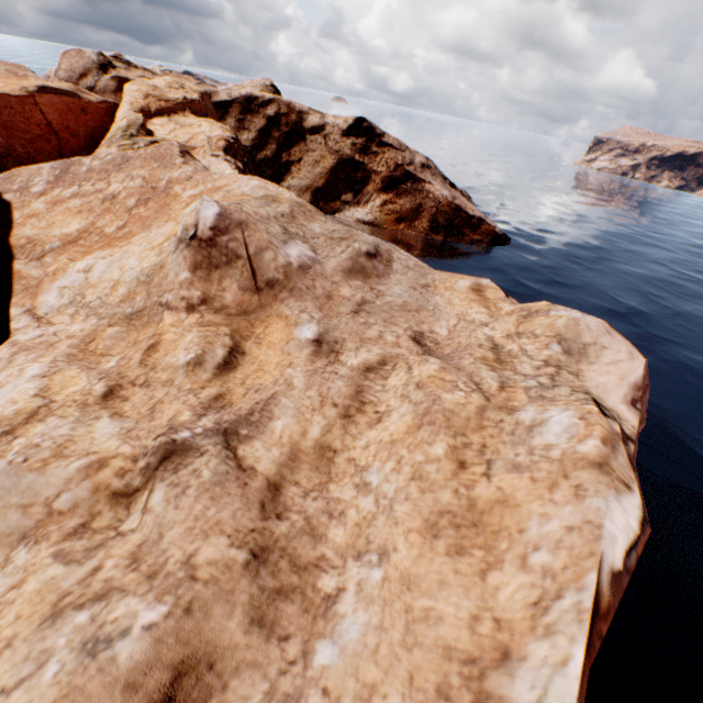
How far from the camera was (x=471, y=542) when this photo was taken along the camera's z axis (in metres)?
6.41

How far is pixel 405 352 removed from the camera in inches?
408

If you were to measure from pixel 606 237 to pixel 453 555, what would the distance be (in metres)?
62.6

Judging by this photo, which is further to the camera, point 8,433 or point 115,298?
point 115,298

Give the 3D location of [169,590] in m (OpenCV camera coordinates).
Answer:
(-2.87, 3.78, 5.55)

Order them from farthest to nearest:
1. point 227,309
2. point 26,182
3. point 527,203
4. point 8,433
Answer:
1. point 527,203
2. point 26,182
3. point 227,309
4. point 8,433

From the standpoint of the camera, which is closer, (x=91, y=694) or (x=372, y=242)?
(x=91, y=694)

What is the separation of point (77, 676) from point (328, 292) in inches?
376

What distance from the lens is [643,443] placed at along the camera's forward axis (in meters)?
18.3

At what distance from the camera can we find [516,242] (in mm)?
43562

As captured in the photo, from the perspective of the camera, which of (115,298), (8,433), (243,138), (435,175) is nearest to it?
(8,433)

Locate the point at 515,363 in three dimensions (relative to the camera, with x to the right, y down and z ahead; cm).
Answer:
(457, 32, 978)

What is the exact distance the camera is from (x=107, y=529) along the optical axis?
683 cm

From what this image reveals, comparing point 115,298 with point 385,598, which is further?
point 115,298

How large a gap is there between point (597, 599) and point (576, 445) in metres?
2.59

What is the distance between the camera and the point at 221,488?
23.4 ft

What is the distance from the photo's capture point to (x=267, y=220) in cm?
1205

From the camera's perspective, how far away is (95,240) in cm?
1444

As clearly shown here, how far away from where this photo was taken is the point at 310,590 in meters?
6.20

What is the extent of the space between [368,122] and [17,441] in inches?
1637

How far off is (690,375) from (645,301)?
12869mm

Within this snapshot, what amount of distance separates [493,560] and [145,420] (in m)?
8.10

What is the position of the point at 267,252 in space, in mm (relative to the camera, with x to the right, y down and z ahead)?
(-2669, -3157, 11164)
